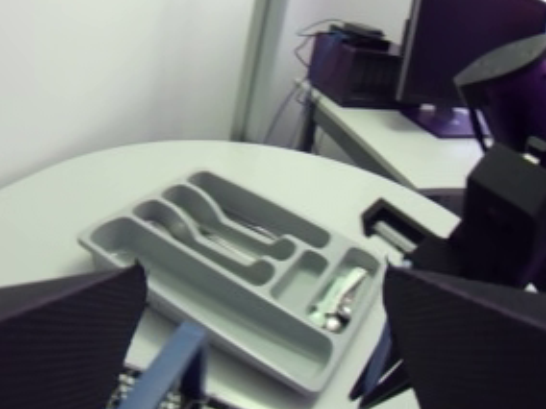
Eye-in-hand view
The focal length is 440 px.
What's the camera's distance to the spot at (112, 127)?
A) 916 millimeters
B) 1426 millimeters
A)

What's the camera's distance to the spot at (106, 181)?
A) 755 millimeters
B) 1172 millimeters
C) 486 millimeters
A)

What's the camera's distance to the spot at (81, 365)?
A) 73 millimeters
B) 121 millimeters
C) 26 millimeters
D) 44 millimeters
A)

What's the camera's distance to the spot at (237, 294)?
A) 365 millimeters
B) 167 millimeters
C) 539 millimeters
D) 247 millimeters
C)

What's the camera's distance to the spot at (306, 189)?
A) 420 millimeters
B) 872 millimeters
B)

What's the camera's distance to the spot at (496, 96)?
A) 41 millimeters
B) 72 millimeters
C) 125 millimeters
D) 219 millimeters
D)

